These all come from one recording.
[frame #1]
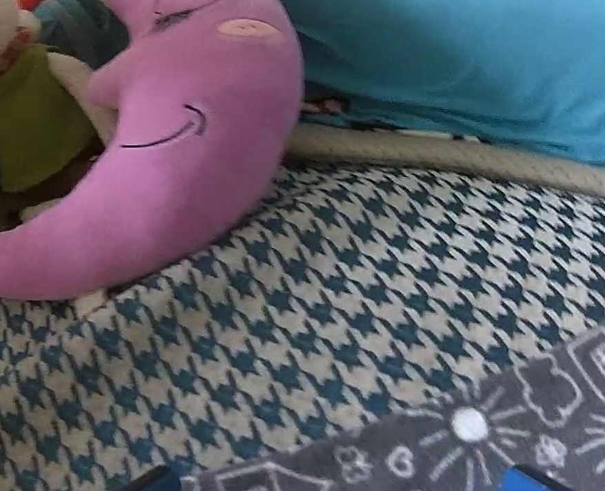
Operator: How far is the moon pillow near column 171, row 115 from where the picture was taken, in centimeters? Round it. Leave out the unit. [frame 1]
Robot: 29
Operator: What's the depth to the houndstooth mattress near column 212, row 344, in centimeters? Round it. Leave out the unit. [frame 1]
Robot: 27
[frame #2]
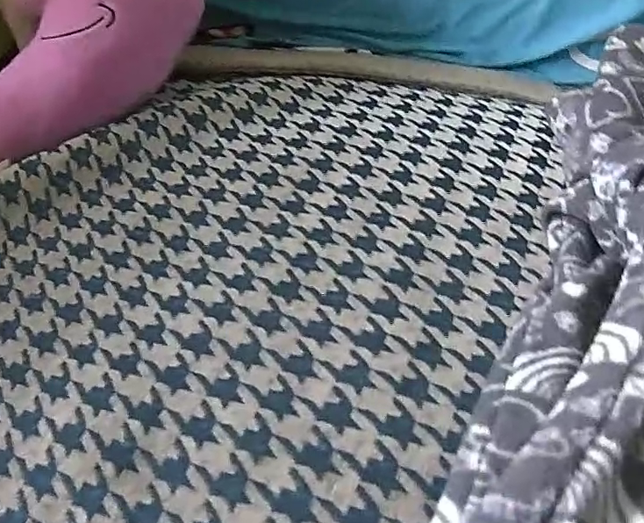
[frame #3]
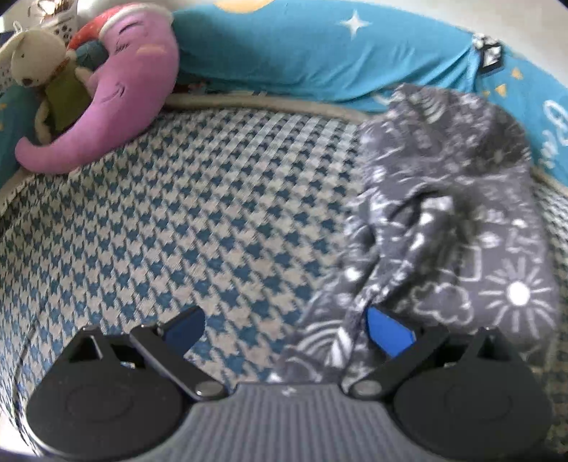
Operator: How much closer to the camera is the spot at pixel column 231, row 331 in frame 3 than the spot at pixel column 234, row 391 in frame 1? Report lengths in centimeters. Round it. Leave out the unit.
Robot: 8
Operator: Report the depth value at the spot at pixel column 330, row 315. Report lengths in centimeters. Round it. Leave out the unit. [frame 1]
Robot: 28
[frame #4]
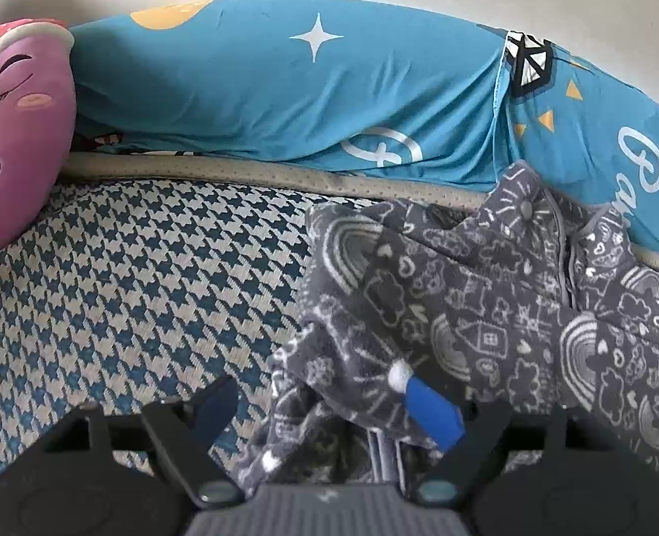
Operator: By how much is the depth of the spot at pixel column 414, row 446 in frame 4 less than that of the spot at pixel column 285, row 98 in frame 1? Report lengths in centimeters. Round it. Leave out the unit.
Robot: 14
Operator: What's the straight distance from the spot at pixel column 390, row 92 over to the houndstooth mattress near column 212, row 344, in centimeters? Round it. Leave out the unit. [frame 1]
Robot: 25
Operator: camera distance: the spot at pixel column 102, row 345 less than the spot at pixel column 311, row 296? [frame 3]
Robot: Yes.
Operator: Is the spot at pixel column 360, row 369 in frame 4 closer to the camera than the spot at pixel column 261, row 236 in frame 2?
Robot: Yes.
